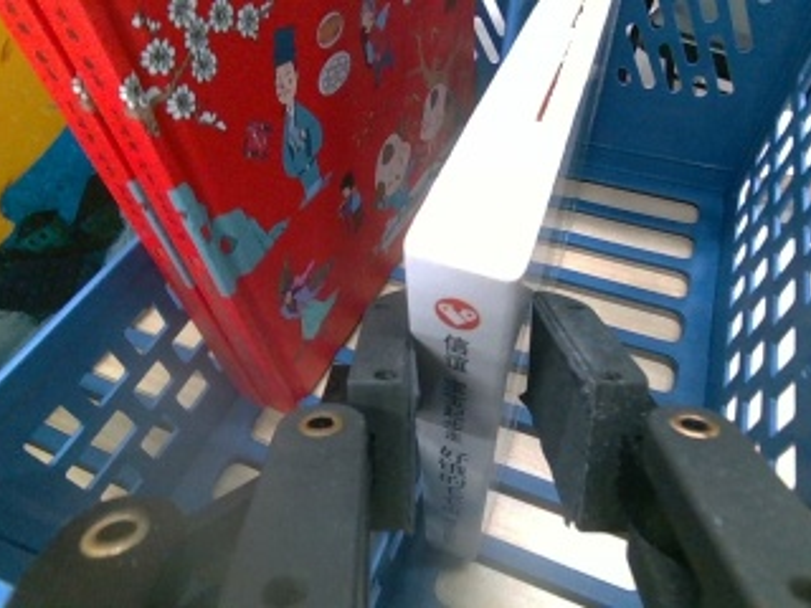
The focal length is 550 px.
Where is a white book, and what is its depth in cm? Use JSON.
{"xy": [472, 234], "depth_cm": 7.0}
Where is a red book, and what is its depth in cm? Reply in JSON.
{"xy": [282, 107], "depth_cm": 14.6}
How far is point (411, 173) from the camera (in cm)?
23.4
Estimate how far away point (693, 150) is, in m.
0.258
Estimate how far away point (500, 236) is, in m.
0.070
